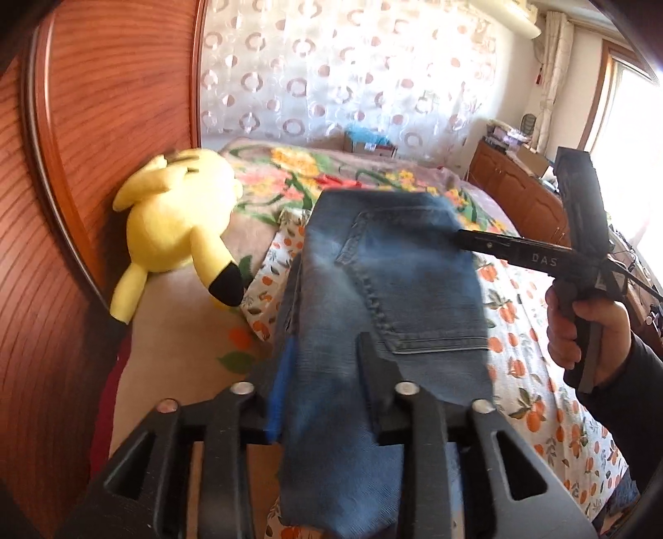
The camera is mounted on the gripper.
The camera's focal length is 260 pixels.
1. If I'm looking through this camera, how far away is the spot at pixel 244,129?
1.52 meters.
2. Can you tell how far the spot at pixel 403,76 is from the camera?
1.30 meters.
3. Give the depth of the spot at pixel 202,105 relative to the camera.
1.32 meters.
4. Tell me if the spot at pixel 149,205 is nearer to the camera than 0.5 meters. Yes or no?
Yes.
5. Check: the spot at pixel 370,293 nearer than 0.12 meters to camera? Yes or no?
No.
